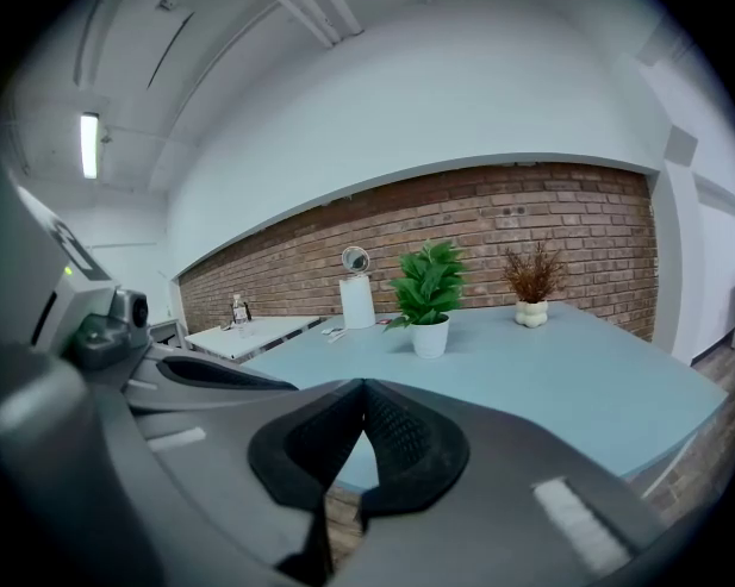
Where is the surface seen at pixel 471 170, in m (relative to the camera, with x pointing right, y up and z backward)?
(0.485, 0.571, -0.678)

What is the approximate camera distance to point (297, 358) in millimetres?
519

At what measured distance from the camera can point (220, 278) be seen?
5.030 feet

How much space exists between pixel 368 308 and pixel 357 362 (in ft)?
1.006

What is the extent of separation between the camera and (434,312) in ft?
1.260

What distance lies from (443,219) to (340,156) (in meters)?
0.590

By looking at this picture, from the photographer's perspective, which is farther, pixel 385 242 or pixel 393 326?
pixel 385 242

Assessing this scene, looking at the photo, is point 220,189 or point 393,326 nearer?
point 393,326

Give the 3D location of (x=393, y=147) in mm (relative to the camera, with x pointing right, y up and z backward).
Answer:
(118, 650, -665)

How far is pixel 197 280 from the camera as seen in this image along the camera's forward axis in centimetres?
182.2

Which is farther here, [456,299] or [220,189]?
[220,189]

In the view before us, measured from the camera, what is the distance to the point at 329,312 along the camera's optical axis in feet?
3.522

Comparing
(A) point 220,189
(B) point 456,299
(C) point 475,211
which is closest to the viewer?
(B) point 456,299

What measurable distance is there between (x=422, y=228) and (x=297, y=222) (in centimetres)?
77.0

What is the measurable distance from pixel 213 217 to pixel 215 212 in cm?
4.7

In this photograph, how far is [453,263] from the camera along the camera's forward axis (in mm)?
390

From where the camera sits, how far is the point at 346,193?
0.846m

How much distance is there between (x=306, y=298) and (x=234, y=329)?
51.8cm

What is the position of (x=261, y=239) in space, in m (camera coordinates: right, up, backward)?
(-0.801, 0.407, -1.214)

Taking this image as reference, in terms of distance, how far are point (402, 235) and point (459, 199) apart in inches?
12.58

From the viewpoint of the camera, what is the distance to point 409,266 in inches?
16.11

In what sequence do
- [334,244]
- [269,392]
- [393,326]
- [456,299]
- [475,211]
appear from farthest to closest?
[334,244]
[475,211]
[393,326]
[456,299]
[269,392]

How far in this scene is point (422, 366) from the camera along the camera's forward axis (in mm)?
393
